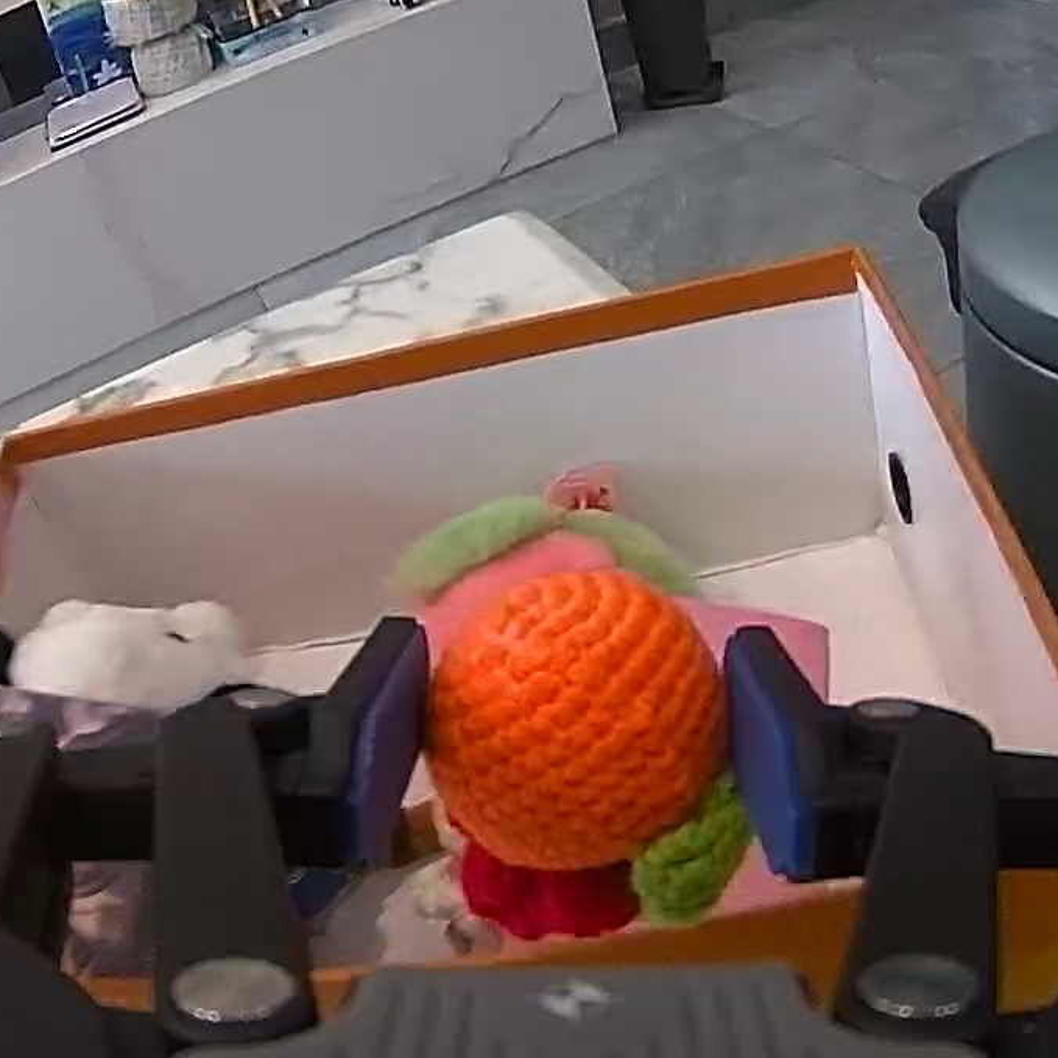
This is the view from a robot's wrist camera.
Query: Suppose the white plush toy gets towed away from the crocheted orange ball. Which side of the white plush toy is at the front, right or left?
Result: left
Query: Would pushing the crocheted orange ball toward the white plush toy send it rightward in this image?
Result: no
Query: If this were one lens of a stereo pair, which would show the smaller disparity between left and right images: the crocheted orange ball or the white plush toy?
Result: the white plush toy
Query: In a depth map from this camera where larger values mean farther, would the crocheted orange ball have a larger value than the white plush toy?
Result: no
